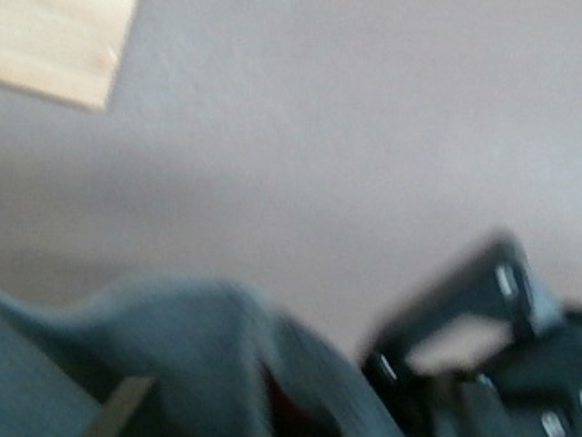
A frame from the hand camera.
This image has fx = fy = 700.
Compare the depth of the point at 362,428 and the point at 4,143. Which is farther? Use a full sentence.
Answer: Of the point at 362,428 and the point at 4,143, the one sitting further away is the point at 4,143.
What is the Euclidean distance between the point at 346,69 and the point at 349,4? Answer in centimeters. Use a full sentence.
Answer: The straight-line distance between the point at 346,69 and the point at 349,4 is 5.3 centimeters.
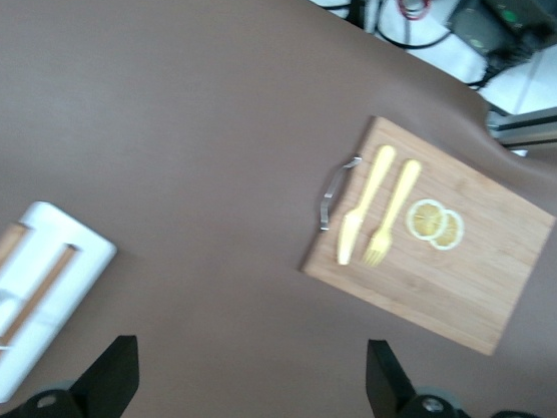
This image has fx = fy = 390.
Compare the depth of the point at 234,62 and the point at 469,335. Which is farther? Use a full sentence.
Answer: Of the point at 234,62 and the point at 469,335, the one sitting further away is the point at 469,335.
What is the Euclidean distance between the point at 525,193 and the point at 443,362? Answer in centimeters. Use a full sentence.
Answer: The straight-line distance between the point at 525,193 and the point at 443,362 is 28.9 centimeters.
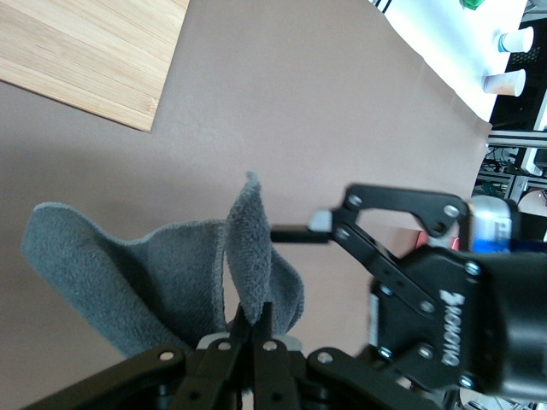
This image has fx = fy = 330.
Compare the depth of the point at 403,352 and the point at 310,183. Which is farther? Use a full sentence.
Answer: Of the point at 403,352 and the point at 310,183, the one sitting further away is the point at 310,183.
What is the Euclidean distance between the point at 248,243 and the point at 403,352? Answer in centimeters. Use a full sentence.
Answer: The straight-line distance between the point at 248,243 and the point at 403,352 is 13.4 centimeters.
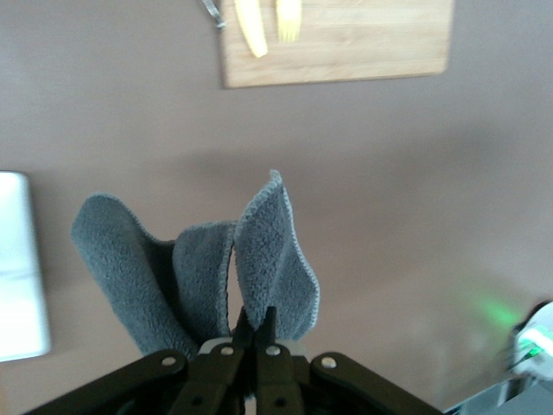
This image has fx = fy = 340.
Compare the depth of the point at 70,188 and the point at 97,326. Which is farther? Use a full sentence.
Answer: Of the point at 70,188 and the point at 97,326, the one sitting further away is the point at 97,326.
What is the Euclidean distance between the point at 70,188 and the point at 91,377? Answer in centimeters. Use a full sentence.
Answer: The straight-line distance between the point at 70,188 and the point at 91,377 is 27.5 centimeters.
